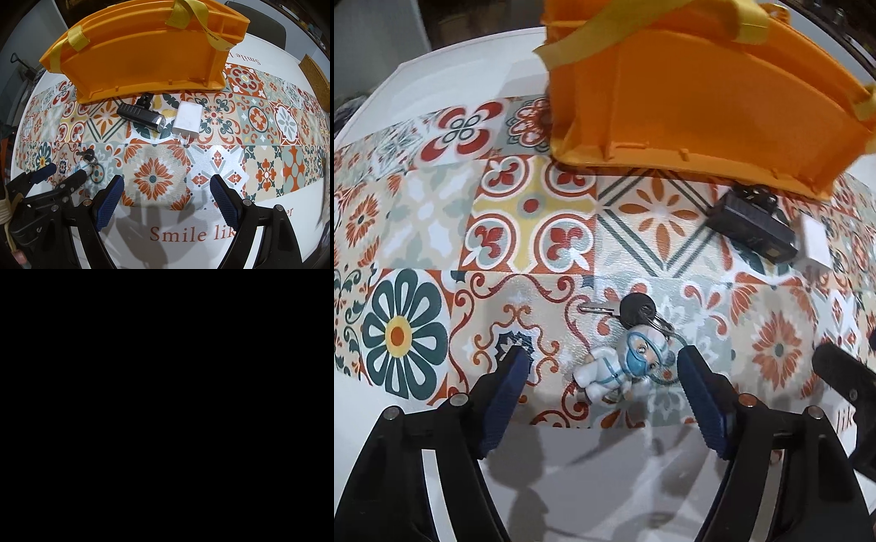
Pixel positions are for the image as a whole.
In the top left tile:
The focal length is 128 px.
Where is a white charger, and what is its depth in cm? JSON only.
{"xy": [187, 121], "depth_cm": 16.8}
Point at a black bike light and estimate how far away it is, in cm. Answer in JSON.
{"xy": [140, 116], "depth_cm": 16.8}
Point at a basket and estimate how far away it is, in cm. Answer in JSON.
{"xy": [144, 53], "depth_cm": 13.6}
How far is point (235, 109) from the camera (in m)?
0.20
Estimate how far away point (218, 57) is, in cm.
13.7
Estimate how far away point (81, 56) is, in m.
0.11
